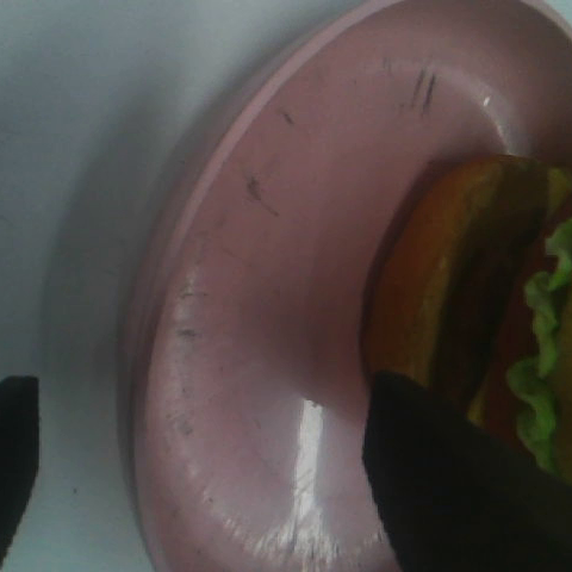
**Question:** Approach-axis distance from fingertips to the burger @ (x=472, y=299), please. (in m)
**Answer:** 0.05 m

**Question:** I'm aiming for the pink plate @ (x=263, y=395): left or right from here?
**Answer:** Right

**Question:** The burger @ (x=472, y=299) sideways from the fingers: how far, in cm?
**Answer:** Right 7 cm

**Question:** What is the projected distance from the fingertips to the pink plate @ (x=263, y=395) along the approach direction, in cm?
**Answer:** 3 cm

